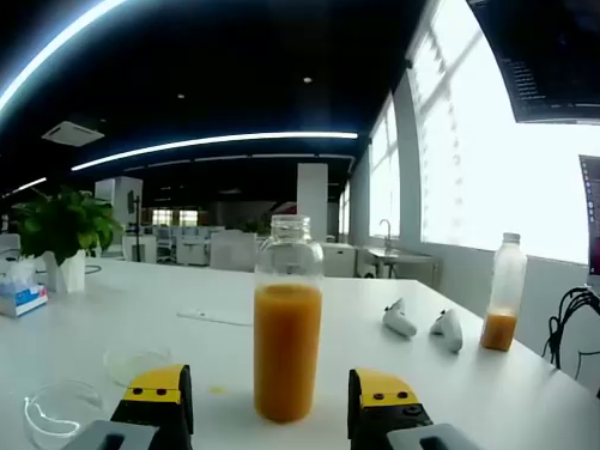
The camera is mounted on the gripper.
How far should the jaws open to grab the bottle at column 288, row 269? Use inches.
2.4in

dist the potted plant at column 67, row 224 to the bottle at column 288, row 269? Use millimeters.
638mm

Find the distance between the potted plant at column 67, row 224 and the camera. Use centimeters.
50.5cm

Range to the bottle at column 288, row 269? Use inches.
8.8in

